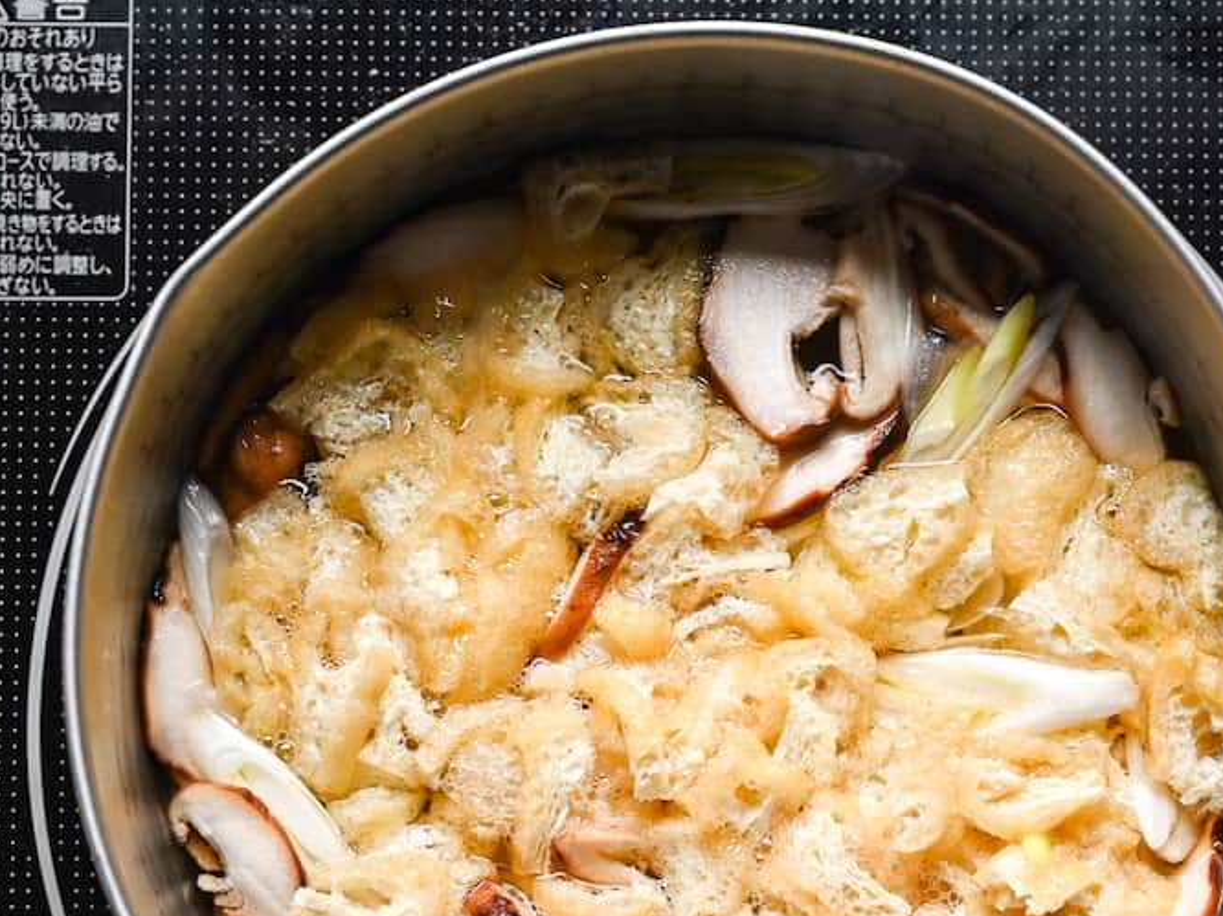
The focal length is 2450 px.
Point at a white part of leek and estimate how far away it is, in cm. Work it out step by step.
Position in the image: (1014, 687)
Opposite edges: (882, 669), (1139, 698)
Apparent span = sqrt((1139 - 882)^2 + (698 - 669)^2) = 259 px
Real span: about 4.3 cm
Distance = focal length * real span / apparent span = 2450 * 4.3 / 259 = 40.7 cm
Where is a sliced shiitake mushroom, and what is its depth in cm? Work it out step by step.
Position in the image: (768, 325)
Opposite edges: (762, 219), (777, 445)
Apparent span = sqrt((777 - 762)^2 + (445 - 219)^2) = 226 px
Real span: about 3.9 cm
Distance = focal length * real span / apparent span = 2450 * 3.9 / 226 = 42.3 cm
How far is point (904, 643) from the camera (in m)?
0.41
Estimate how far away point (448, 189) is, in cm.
41.5
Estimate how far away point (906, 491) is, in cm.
40.9
